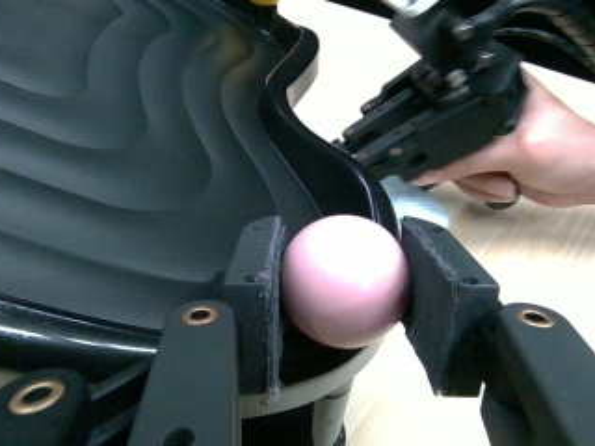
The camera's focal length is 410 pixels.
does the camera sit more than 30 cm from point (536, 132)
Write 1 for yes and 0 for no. 0
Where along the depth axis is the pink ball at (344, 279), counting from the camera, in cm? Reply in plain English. From the lens, the pink ball at (344, 279) is about 8.5 cm away.
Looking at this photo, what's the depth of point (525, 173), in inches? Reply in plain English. The camera is separated from point (525, 173) by 9.0 in.
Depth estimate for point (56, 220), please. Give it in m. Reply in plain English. Point (56, 220) sits 0.109 m from the camera.
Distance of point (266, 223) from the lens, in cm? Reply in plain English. Point (266, 223) has a depth from the camera of 9.8 cm.
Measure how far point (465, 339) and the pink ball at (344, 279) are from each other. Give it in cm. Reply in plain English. The actual distance between point (465, 339) and the pink ball at (344, 279) is close to 2.6 cm.
